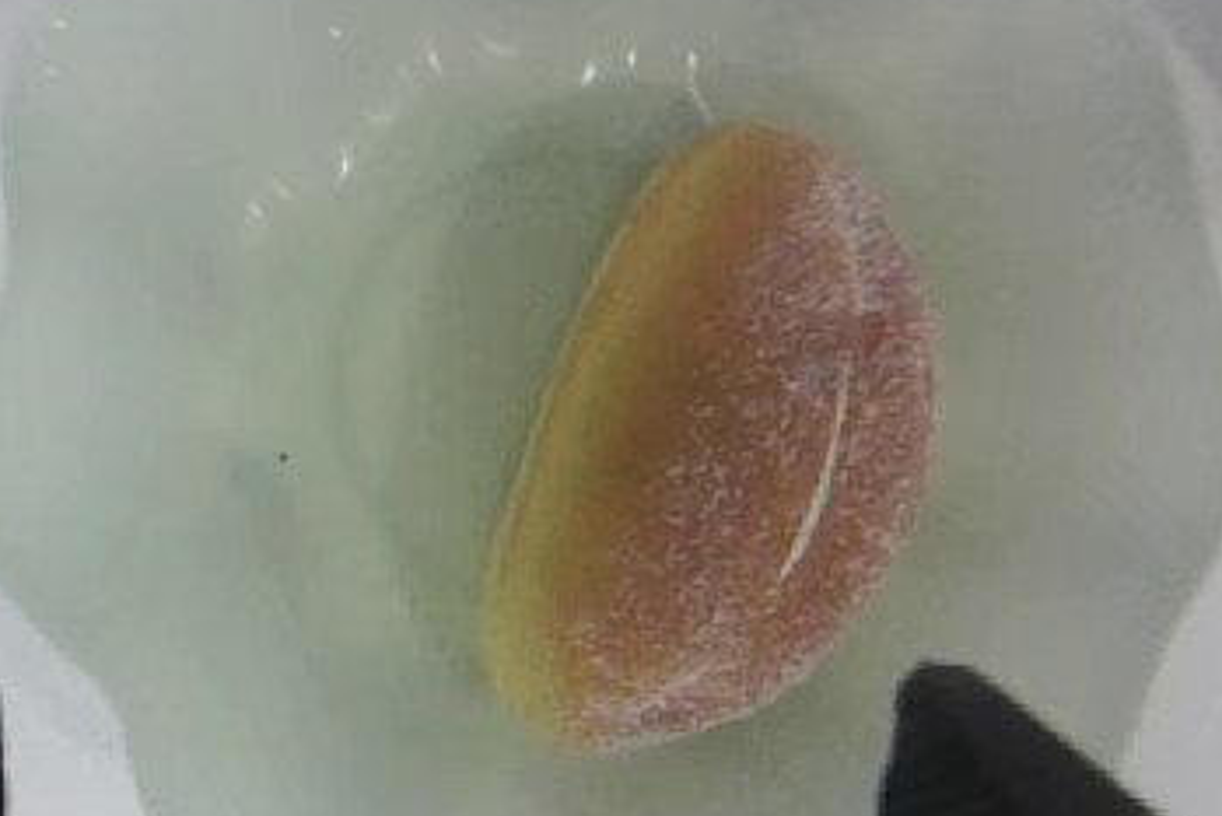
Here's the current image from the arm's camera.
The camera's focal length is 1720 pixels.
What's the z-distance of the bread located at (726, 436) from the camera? The camera is separated from the bread located at (726, 436) by 10.7 inches.
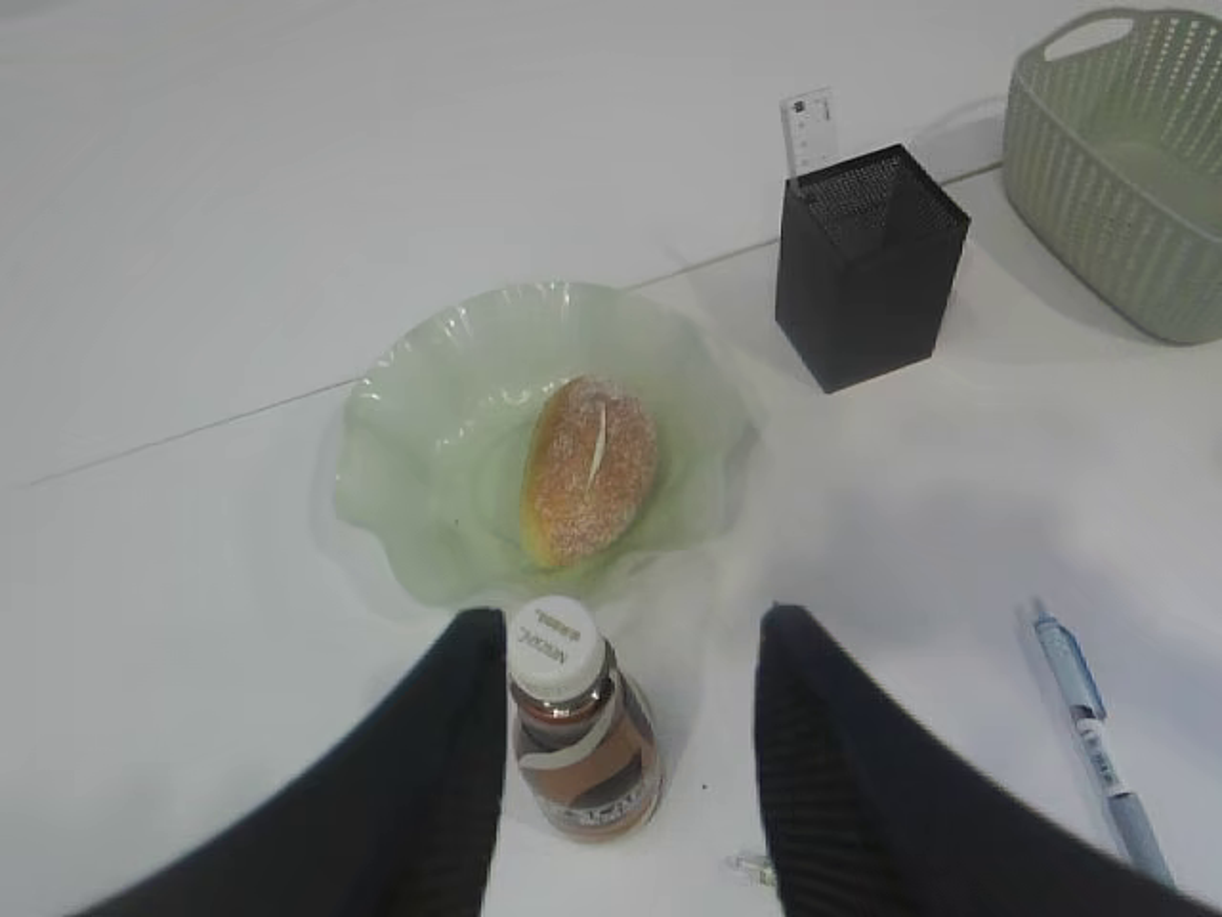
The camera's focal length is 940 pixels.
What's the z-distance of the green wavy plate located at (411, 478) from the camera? The camera is separated from the green wavy plate located at (411, 478) by 20.6 inches.
